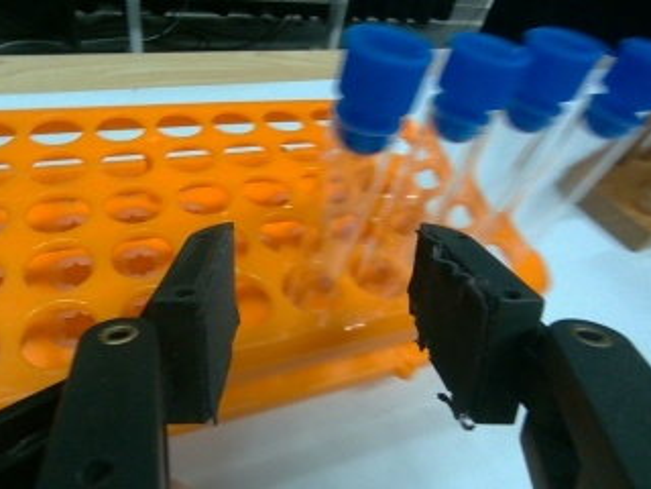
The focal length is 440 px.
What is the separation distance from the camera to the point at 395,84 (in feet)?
0.250

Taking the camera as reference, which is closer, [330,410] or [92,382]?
[92,382]

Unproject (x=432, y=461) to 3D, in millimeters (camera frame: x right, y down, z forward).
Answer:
(36, 73, 153)

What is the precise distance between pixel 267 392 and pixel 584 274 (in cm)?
18.9

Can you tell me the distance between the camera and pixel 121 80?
0.318m

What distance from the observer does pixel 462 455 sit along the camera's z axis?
157 mm

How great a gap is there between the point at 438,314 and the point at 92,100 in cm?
25.5

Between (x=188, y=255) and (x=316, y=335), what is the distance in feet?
0.160

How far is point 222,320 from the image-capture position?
84mm

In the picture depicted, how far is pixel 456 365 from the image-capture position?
0.084 m

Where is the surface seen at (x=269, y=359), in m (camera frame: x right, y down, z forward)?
(-0.015, 0.030, 0.116)

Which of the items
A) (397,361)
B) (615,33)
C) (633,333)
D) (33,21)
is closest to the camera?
(397,361)

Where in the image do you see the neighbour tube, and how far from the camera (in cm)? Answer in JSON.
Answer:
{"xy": [464, 131], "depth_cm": 10.2}

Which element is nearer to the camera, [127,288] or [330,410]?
[127,288]

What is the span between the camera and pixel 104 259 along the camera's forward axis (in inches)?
4.79

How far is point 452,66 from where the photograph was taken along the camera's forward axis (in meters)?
0.095

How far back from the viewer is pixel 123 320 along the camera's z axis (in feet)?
0.229

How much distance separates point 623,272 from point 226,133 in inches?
8.66
